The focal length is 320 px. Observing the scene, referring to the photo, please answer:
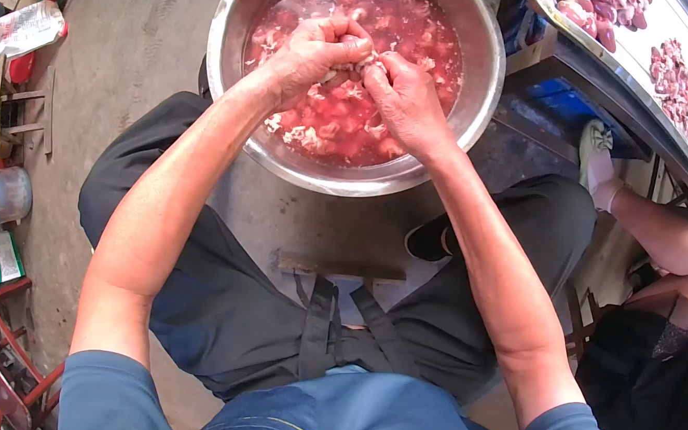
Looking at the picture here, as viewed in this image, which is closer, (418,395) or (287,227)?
(418,395)

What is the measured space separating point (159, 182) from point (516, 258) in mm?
328

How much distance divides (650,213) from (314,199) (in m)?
0.756

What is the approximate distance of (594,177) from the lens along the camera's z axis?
57.4cm

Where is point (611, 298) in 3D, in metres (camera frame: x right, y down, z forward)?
(0.963, 0.339, 0.831)

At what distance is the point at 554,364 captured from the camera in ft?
0.750

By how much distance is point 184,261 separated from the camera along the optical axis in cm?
31.2

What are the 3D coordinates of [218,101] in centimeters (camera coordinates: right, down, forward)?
(-11.3, -9.7, 25.4)

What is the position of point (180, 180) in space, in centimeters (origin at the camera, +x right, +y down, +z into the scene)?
(-13.8, -2.6, 24.1)

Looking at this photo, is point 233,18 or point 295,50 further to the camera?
point 233,18

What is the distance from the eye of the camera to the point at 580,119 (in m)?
0.643

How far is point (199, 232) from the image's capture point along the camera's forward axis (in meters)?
0.335

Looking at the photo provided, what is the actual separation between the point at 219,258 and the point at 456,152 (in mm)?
276

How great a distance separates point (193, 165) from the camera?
247 millimetres

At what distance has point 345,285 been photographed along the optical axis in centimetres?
70.2

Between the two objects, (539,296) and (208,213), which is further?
(208,213)

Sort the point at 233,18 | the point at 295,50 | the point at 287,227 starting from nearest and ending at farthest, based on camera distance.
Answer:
the point at 295,50 < the point at 233,18 < the point at 287,227

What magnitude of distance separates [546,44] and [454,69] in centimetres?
19.6

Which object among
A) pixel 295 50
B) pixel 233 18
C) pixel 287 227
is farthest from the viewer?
pixel 287 227

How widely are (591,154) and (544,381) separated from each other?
60.3 cm

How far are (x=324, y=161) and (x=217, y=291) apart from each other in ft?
0.711

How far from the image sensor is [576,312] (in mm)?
752

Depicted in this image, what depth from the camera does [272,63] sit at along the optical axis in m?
0.260
